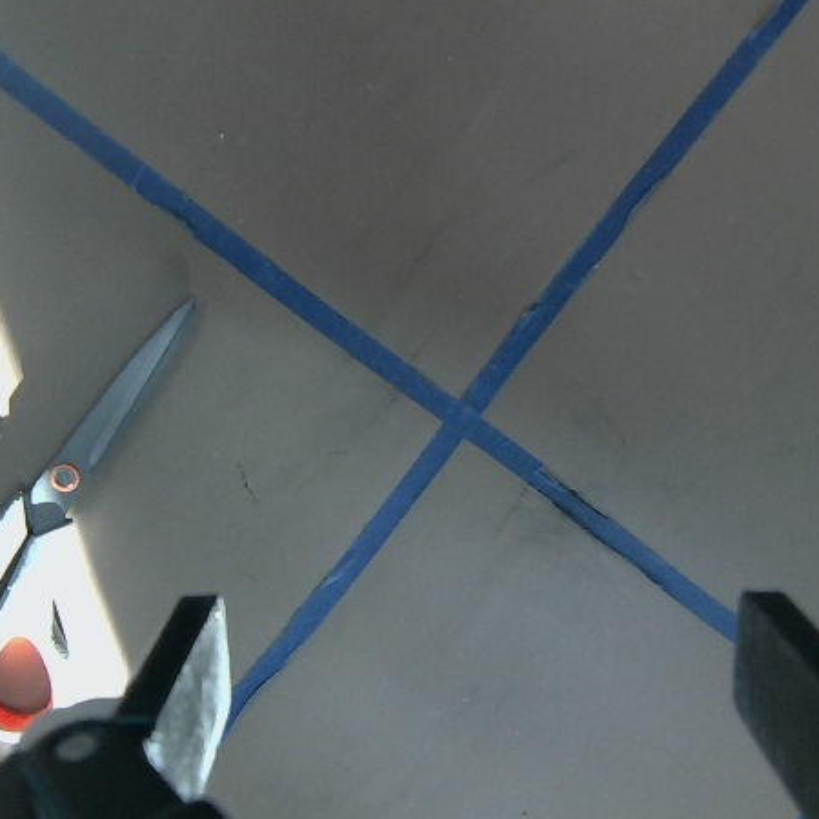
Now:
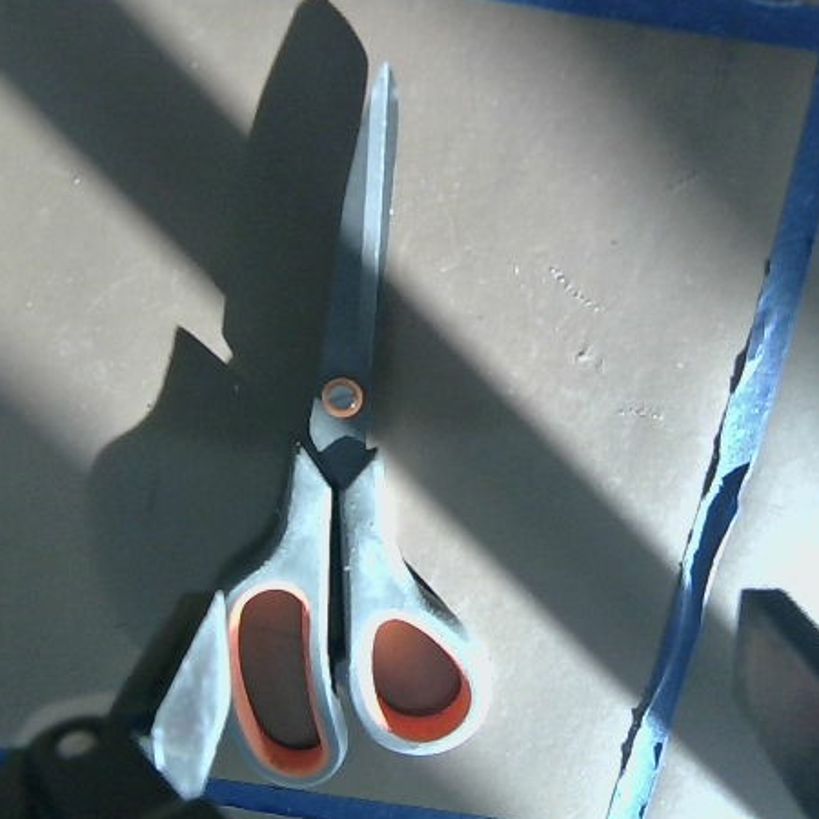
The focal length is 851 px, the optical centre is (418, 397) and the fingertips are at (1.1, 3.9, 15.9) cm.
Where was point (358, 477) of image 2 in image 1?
[49, 532]
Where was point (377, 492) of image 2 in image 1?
[57, 548]
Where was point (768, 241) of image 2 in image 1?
[372, 513]
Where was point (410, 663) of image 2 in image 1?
[21, 673]
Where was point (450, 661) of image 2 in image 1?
[48, 684]
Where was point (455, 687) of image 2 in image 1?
[44, 702]
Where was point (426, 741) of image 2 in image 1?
[3, 730]
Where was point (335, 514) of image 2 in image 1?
[21, 549]
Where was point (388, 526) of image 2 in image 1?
[54, 575]
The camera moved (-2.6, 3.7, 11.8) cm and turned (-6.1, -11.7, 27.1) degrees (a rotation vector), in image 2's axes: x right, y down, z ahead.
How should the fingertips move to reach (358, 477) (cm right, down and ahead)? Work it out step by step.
Same point in image 1: (49, 532)
Lens distortion: small
Corrected for the turn = (49, 532) rotated by (6.1, 11.7, -27.1) degrees = (312, 541)
Parallax in y = 541 − 477 = 64 px
Pixels from centre = 541 − 397 = 144 px
Depth = (focal length × move down − pixels from centre × move ahead) ÷ parallax = (851 × 3.7 − 144 × 11.8) ÷ 64 = (3148.7 − 1699.2) ÷ 64 = 1449.5 ÷ 64 = 22.6 cm
Right of the camera = (x − centre x) × depth ÷ focal length = (358 − 418) × 22.6 ÷ 851 = -1.6 cm
Down from the camera = (y − centre y) × depth ÷ focal length = (477 − 397) × 22.6 ÷ 851 = 2.1 cm
From the fingertips = (right, down, depth) − fingertips = (-1.6, 2.1, 22.6) − (1.1, 3.9, 15.9) = (-2.7, -1.8, 6.7) cm
Between the fingers? no
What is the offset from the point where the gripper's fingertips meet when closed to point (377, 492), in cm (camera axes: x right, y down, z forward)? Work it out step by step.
Same point in image 1: (57, 548)
Lens distortion: small
Corrected for the turn = (57, 548) rotated by (6.1, 11.7, -27.1) degrees = (326, 551)
Parallax in y = 551 − 492 = 59 px
Pixels from centre = 551 − 397 = 154 px
Depth = (focal length × move down − pixels from centre × move ahead) ÷ parallax = (851 × 3.7 − 154 × 11.8) ÷ 59 = (3148.7 − 1817.2) ÷ 59 = 1331.5 ÷ 59 = 22.6 cm
Right of the camera = (x − centre x) × depth ÷ focal length = (377 − 418) × 22.6 ÷ 851 = -1.1 cm
Down from the camera = (y − centre y) × depth ÷ focal length = (492 − 397) × 22.6 ÷ 851 = 2.5 cm
From the fingertips = (right, down, depth) − fingertips = (-1.1, 2.5, 22.6) − (1.1, 3.9, 15.9) = (-2.2, -1.4, 6.7) cm
Between the fingers? no
